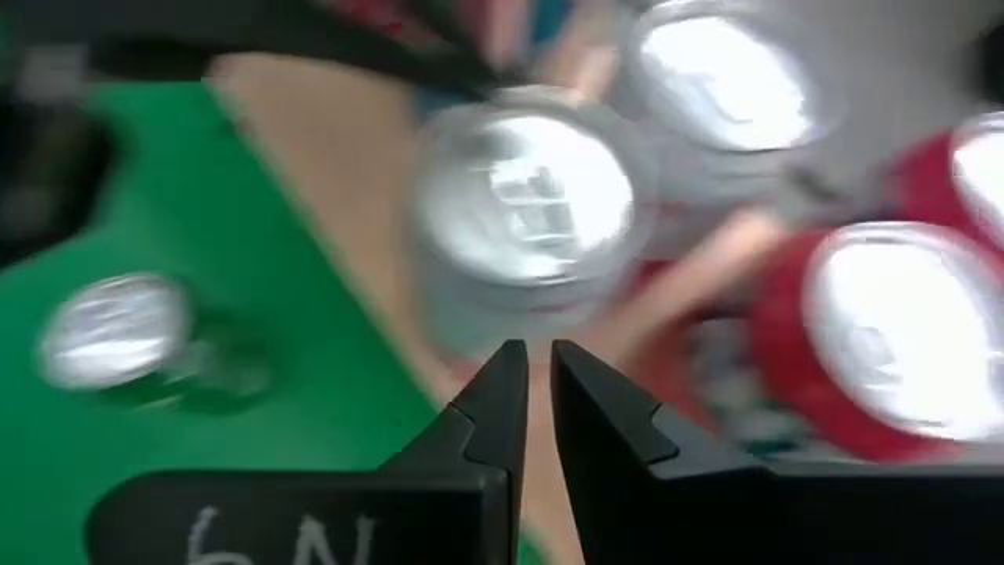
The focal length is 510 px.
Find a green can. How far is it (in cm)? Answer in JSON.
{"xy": [137, 347], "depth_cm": 23.3}
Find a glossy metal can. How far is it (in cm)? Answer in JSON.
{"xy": [531, 222], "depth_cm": 11.7}
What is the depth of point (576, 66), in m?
0.259
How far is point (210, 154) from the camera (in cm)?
40.3
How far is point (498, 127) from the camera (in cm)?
12.3
